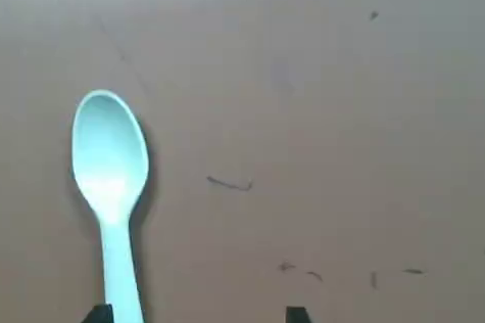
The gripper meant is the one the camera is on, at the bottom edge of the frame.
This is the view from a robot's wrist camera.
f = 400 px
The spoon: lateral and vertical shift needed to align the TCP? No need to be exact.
4 centimetres left; 6 centimetres up
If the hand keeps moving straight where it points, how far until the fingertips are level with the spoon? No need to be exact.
3 centimetres
